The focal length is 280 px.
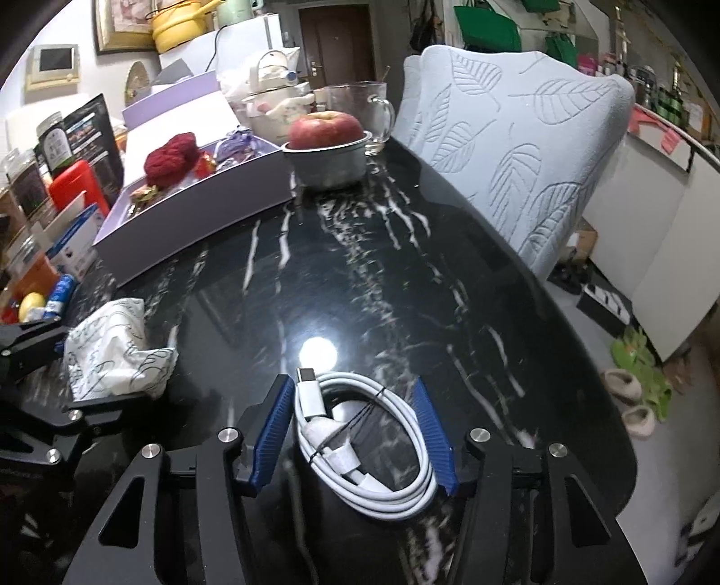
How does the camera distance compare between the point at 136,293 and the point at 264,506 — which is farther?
the point at 136,293

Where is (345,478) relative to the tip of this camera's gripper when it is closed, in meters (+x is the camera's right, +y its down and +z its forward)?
(-0.005, 0.035, -0.029)

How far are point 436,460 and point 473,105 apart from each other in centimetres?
49.1

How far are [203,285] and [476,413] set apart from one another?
21.0 centimetres

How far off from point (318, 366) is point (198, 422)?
7.6 cm

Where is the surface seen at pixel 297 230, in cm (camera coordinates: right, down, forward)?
(-4.9, -6.7, 23.3)

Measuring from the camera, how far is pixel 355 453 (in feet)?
0.370

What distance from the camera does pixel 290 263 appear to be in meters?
0.204

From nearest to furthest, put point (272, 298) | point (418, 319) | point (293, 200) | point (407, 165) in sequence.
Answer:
point (418, 319), point (272, 298), point (293, 200), point (407, 165)

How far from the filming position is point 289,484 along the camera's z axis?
4.10 inches

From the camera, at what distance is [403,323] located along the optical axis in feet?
0.521

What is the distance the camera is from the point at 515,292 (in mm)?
166

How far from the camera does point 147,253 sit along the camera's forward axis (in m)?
0.219

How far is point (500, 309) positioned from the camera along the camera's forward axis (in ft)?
0.519

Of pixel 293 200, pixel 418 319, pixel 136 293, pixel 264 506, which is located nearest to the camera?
pixel 264 506

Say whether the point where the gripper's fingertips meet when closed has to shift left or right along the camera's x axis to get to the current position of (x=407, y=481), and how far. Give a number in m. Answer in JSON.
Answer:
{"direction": "right", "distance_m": 0.022}

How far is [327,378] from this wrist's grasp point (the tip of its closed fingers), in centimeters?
1.4

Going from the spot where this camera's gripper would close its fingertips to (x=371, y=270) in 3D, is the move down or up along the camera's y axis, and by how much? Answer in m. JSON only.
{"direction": "up", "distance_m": 0.062}

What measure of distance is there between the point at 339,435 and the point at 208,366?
0.093 metres

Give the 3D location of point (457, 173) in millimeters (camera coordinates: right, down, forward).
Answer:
(166, -215, 386)

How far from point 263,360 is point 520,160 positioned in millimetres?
369

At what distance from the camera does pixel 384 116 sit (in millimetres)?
294

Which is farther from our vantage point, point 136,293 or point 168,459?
point 136,293

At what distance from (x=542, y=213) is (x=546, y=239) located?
3.0cm

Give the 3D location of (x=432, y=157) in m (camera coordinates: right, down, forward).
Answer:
(0.142, -0.272, 0.439)

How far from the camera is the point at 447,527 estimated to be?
3.34 inches
